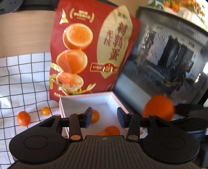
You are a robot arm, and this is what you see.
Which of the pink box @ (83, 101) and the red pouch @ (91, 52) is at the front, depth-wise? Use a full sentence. Of the pink box @ (83, 101) and the red pouch @ (91, 52), the lower depth value goes to the red pouch.
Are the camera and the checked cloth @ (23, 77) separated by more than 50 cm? No
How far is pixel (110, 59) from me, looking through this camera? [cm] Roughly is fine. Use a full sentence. The distance between the lens and pixel (110, 59) is 30 cm.
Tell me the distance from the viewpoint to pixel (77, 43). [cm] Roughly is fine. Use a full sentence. The z-distance from the camera to pixel (77, 43) is 23 cm.
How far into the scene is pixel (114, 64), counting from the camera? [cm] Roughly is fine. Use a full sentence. The estimated depth of pixel (114, 64) from the camera is 32 cm.
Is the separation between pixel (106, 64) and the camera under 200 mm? No
